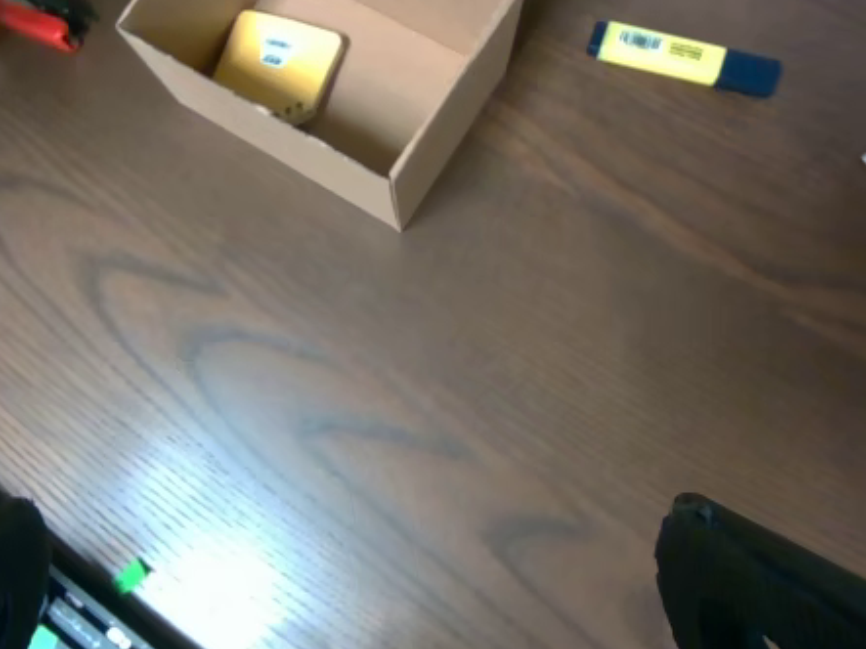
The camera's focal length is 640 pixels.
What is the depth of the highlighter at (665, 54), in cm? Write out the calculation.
True span ≈ 11.5 cm
Edge pixels: (592, 37), (777, 81)
Apparent span = √((777 - 592)² + (81 - 37)²) = 190 px
Distance from the camera = focal length · true span / apparent span = 640 · 11.5 / 190 = 38.7 cm
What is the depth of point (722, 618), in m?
0.079
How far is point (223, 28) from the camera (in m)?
0.454
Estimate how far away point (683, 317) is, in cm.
39.5
